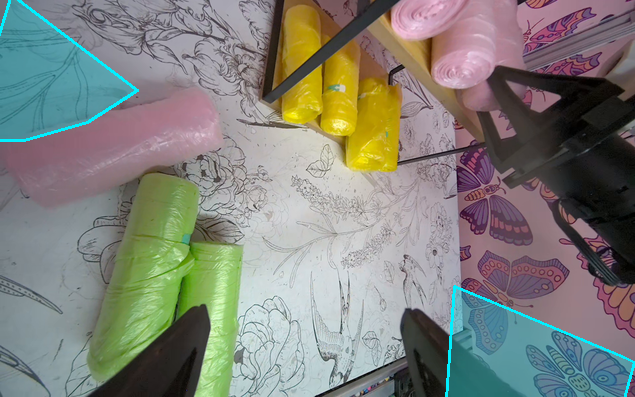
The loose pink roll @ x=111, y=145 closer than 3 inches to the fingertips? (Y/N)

N

